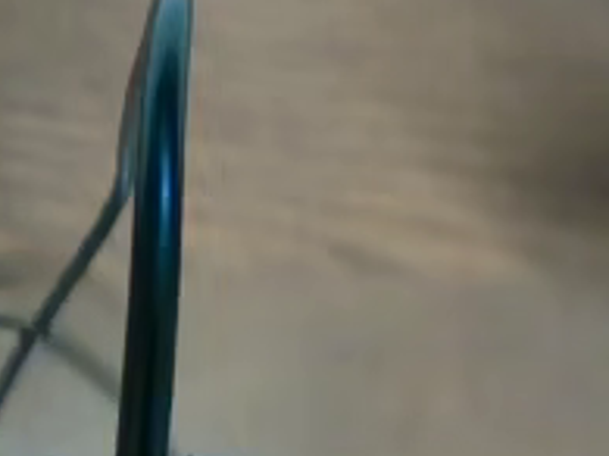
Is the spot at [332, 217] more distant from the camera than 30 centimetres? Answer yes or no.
yes
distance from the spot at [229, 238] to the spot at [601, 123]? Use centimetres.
19.3 centimetres
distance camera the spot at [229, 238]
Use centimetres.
41.7 centimetres
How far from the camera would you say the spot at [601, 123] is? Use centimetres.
49.8 centimetres
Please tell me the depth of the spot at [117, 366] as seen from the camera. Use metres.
0.400 metres
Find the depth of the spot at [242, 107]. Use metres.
0.429 metres
